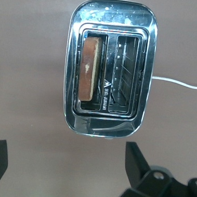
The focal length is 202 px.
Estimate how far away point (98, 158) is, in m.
0.592
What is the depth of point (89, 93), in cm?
32.3
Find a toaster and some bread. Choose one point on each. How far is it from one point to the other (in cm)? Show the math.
Toaster: at (109, 17), depth ≈ 33.4 cm
Bread: at (90, 69), depth ≈ 30.7 cm
Gap in the image plane ≈ 9.3 cm
Depth gap = 33.4 - 30.7 = 2.7 cm
Straight-line distance = √(gap in the image plane² + depth gap²) = √(9.3² + 2.7²) = 9.7 cm
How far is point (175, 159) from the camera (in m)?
0.587
